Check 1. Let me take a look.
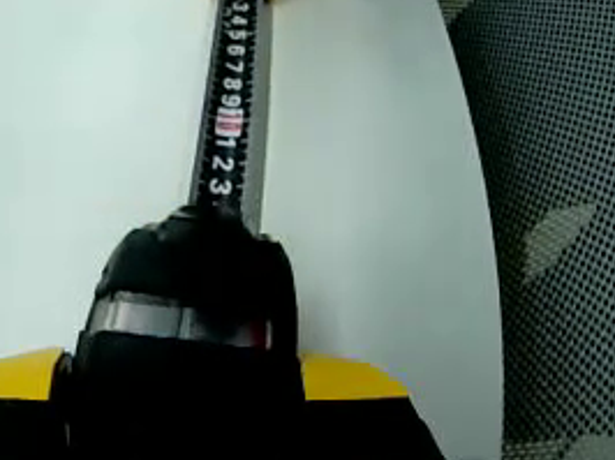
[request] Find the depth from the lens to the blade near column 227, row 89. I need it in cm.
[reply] 21.3
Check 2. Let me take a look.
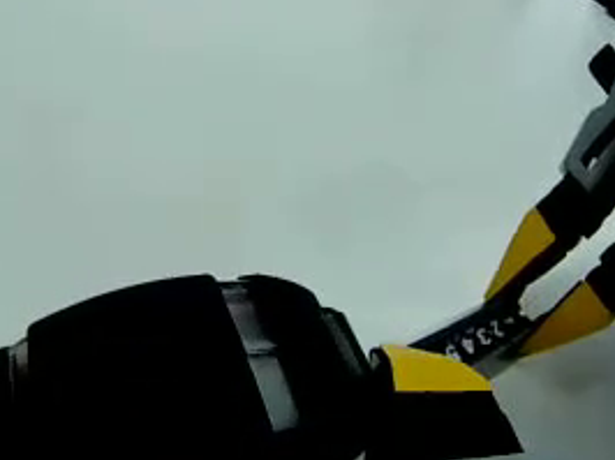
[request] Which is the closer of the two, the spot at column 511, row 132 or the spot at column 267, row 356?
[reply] spot at column 267, row 356
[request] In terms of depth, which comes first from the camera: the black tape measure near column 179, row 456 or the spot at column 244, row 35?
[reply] black tape measure near column 179, row 456
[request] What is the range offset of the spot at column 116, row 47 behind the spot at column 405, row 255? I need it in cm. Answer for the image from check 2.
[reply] 5.0
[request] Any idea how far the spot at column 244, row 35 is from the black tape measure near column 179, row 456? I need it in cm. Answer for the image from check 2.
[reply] 34.4
